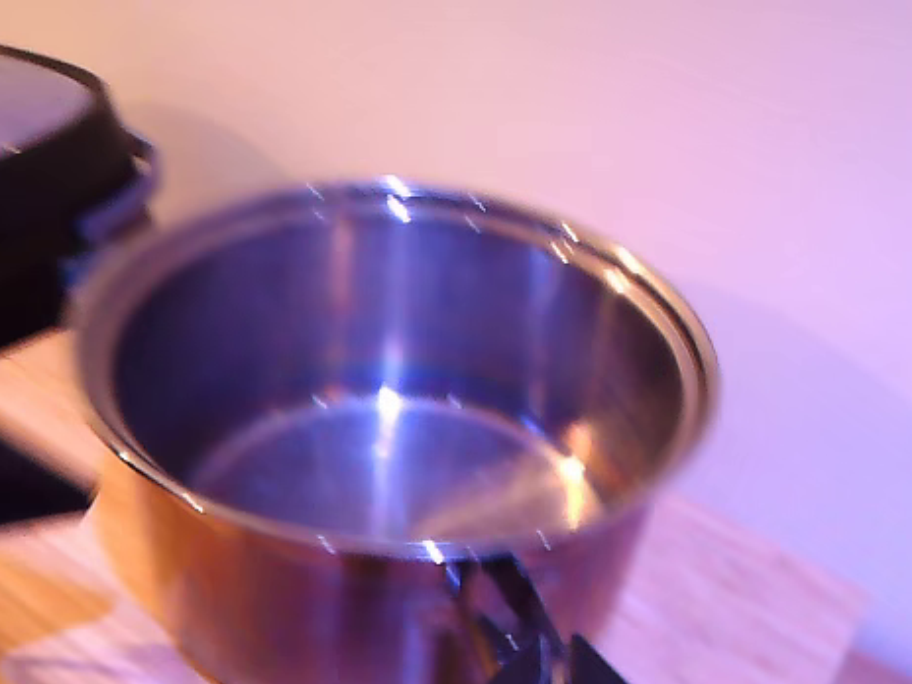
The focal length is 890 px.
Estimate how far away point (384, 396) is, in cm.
46.6
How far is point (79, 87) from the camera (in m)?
0.577
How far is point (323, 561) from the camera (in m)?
0.258
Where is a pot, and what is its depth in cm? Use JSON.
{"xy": [364, 388], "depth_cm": 46.2}
